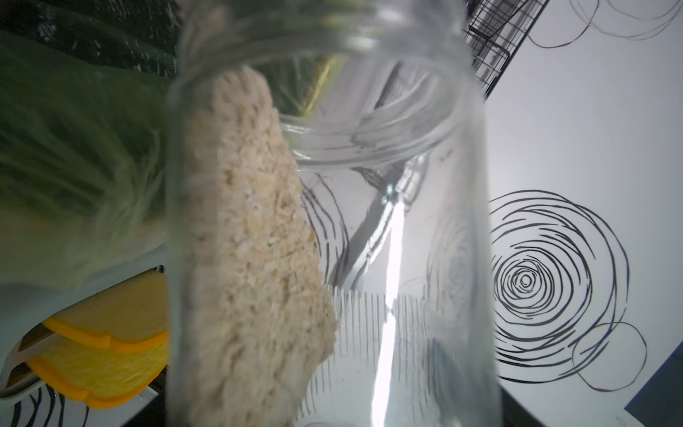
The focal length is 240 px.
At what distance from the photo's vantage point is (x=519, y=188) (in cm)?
40.8

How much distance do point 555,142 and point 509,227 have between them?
5.85 inches

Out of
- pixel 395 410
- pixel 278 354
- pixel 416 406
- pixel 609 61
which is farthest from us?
pixel 609 61

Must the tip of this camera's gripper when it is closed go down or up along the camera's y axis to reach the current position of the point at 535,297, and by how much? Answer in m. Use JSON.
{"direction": "down", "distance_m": 0.090}

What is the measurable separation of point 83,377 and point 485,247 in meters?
0.542

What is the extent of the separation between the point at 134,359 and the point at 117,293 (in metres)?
0.070

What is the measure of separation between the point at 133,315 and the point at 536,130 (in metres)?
0.615

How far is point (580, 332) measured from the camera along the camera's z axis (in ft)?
1.378

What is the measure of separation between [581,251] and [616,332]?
0.149 meters

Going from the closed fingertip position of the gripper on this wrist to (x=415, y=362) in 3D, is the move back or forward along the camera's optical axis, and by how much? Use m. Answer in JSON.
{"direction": "forward", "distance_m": 0.137}

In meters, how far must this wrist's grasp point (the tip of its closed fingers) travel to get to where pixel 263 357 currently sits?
0.028

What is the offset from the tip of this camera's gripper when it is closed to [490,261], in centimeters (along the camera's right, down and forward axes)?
(27.1, 3.0, 32.0)

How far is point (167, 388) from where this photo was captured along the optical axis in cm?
6.5

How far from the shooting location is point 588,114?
391 mm

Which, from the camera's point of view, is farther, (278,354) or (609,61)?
(609,61)

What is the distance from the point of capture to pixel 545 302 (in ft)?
1.380

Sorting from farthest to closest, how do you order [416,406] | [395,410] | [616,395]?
[616,395] → [395,410] → [416,406]

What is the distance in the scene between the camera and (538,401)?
17.35 inches

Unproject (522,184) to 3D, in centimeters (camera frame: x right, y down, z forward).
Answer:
(32.2, -4.4, 40.7)

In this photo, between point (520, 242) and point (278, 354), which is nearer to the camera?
point (278, 354)

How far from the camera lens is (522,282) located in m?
0.421

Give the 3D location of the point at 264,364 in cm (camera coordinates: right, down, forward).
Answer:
(-2.4, 4.9, 8.2)

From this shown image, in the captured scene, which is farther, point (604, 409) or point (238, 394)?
point (604, 409)

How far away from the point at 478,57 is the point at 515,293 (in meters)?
0.374

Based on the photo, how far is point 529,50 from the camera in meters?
0.393

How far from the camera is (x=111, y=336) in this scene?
8.76 inches

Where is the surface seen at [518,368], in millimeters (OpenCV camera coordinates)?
(339, 268, 437)
